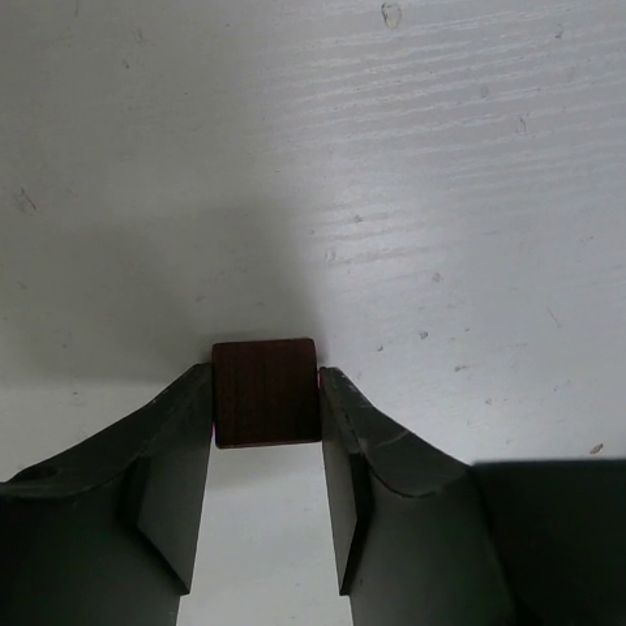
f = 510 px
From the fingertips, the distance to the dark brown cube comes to 0.4 cm.
